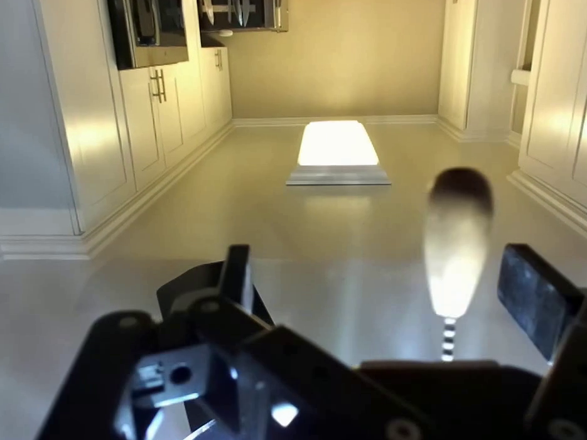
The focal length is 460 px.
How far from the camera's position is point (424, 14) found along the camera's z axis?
12.758 ft

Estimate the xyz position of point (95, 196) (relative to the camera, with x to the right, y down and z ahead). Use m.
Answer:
(-0.738, -0.089, 1.718)

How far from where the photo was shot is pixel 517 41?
10.465ft

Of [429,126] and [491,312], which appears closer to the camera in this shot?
[491,312]

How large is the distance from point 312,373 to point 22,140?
5.683 ft

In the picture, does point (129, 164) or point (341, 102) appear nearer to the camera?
point (129, 164)

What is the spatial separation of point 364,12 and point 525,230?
2806mm

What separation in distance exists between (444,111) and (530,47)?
874 millimetres

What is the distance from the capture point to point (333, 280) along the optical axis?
1444 mm

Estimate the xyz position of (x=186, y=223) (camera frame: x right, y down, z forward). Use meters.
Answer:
(-0.457, 0.016, 1.957)

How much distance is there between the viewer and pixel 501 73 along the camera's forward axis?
10.720 ft

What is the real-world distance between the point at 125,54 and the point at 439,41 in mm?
2934

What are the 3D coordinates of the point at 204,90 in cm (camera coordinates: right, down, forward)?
(-64.1, -93.0, 331.2)

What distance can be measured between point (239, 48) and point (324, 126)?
113.8 centimetres

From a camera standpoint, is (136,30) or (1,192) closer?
(1,192)

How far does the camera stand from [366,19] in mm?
3918

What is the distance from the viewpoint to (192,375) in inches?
4.54

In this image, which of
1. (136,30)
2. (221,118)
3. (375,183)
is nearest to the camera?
(136,30)

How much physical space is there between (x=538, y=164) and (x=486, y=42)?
1.47m

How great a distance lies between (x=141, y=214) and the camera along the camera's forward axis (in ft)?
6.80

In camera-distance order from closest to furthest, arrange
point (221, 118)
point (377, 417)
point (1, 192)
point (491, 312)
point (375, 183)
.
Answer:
point (377, 417)
point (491, 312)
point (1, 192)
point (375, 183)
point (221, 118)

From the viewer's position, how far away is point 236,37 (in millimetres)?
4026

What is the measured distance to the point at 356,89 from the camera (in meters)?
4.11
